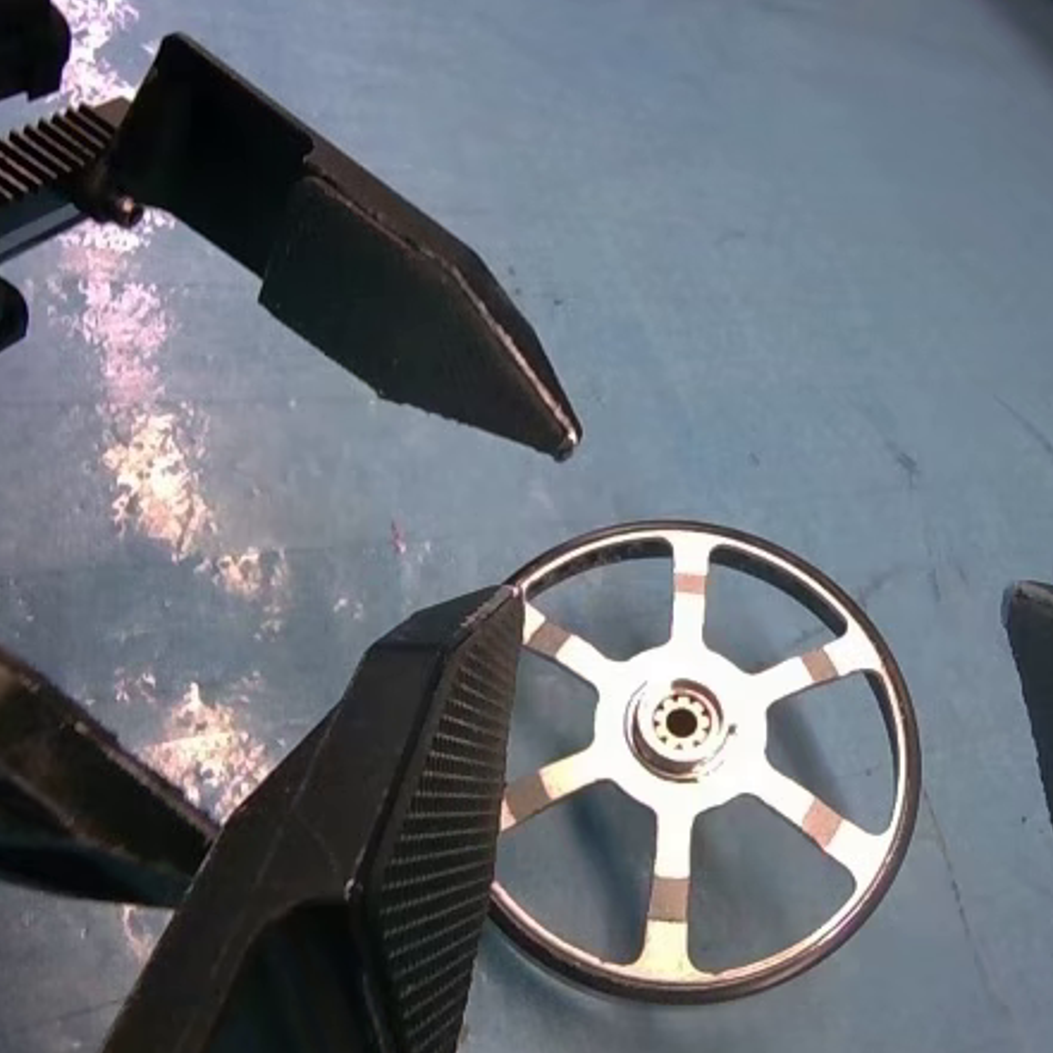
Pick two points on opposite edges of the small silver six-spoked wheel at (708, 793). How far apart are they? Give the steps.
True size ≈ 8.1 cm
Edges: (696, 1000), (725, 530)
Size in pixels = sqrt((725 - 696)^2 + (1000 - 530)^2) = 471 px
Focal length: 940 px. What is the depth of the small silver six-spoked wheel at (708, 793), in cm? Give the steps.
Depth = focal length * true size / size in pixels = 940 * 8.1 / 471 = 16.2 cm
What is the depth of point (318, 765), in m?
0.071
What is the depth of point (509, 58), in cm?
32.7
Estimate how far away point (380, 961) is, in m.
0.063
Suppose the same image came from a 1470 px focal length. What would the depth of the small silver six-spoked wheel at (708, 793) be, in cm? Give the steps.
Depth = focal length * true size / size in pixels = 1470 * 8.1 / 471 = 25.3 cm
